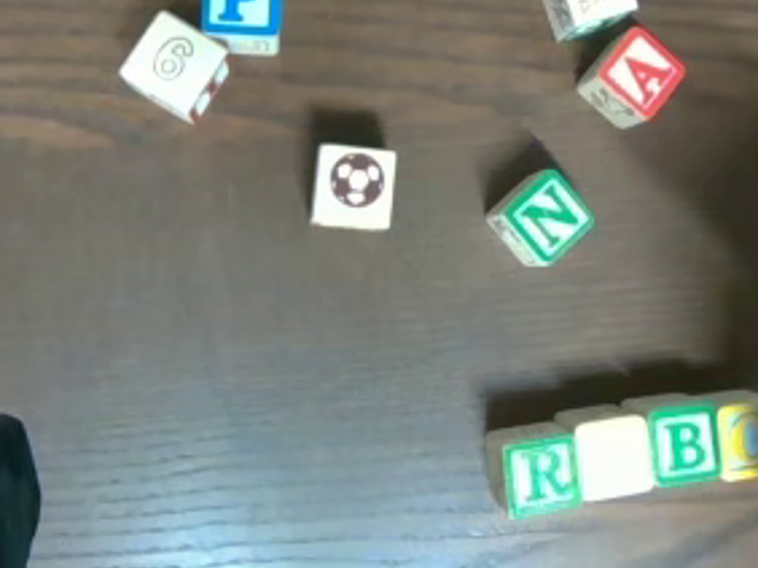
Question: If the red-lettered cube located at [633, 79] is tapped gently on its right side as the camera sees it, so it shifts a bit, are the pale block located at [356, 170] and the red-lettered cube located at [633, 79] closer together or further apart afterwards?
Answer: closer together

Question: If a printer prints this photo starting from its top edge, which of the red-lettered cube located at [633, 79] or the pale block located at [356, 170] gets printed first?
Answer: the red-lettered cube

